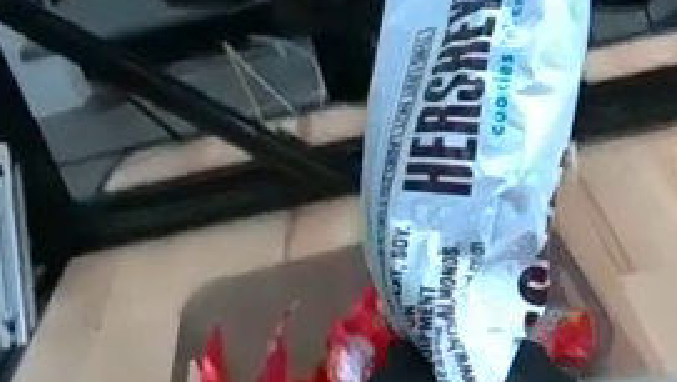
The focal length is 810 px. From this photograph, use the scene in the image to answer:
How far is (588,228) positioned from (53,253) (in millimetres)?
425

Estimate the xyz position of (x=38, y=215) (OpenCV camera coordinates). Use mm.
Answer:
(-236, 21, 661)

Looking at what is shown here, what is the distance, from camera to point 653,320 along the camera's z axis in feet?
1.448

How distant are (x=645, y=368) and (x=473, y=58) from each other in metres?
0.364

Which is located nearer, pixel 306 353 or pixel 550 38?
pixel 550 38

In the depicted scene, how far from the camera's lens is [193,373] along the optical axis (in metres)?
0.391

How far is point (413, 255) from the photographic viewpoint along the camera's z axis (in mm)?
95

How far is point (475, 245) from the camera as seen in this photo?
9.4 cm

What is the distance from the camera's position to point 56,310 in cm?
62.1

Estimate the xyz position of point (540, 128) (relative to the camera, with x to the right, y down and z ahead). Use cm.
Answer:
(2.4, -0.7, 9.4)

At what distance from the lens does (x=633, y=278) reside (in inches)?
18.84

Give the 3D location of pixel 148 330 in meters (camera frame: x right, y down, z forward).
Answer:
(-0.129, 0.097, 0.565)

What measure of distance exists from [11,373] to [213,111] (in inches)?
9.26

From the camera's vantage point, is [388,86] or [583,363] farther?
[583,363]

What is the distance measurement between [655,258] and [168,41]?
747mm

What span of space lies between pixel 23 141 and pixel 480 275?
60.3 centimetres

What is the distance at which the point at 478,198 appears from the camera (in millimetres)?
94

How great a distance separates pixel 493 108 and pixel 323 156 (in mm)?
563

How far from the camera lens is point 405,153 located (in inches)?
3.87

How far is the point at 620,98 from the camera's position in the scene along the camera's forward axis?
2.150 ft

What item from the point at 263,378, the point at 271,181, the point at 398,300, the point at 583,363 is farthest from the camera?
the point at 271,181

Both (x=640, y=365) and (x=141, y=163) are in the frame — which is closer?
(x=640, y=365)

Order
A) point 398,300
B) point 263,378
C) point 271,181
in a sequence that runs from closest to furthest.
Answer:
1. point 398,300
2. point 263,378
3. point 271,181
